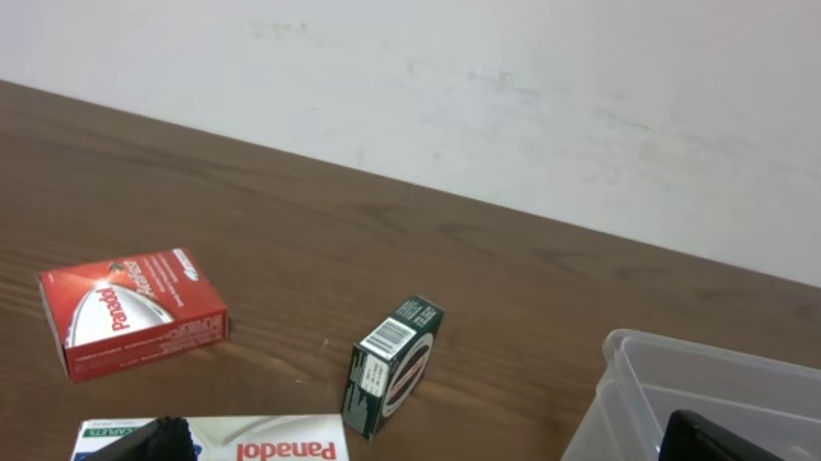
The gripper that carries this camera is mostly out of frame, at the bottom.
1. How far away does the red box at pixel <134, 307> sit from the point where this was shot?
Approximately 28.9cm.
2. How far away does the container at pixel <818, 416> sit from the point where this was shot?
Approximately 28.4cm.
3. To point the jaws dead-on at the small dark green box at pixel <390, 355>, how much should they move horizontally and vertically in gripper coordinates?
Aligning the claw with the small dark green box at pixel <390, 355> in the gripper's frame takes 1.3cm to the left and 8.5cm down.
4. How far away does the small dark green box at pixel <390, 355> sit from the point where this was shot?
Approximately 26.0cm.
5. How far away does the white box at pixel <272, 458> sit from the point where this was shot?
Approximately 23.4cm.
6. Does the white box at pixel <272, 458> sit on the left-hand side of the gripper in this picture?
yep
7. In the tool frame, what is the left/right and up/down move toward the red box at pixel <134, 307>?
The in-plane displacement from the gripper axis to the red box at pixel <134, 307> amounts to 16.6cm to the left and 7.7cm down.
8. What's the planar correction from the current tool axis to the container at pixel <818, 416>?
The sideways and vertical offset from the gripper's axis to the container at pixel <818, 416> is 23.4cm to the right and 13.2cm down.
